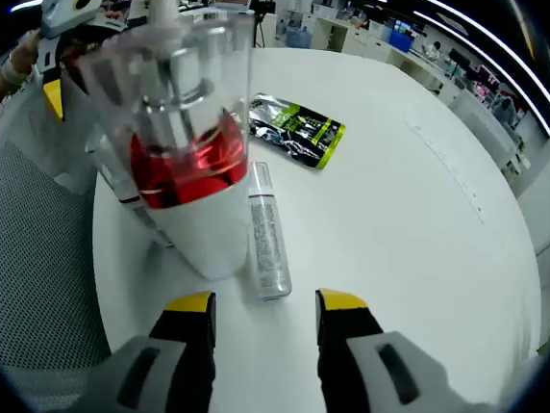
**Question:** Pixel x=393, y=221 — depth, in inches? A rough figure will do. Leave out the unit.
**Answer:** 8

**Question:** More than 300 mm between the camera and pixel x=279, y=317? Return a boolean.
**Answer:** false

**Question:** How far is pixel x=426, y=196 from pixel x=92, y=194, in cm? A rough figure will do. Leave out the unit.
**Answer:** 46

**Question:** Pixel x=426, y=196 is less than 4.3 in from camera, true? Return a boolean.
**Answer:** false

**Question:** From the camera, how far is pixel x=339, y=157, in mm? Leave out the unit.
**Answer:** 246

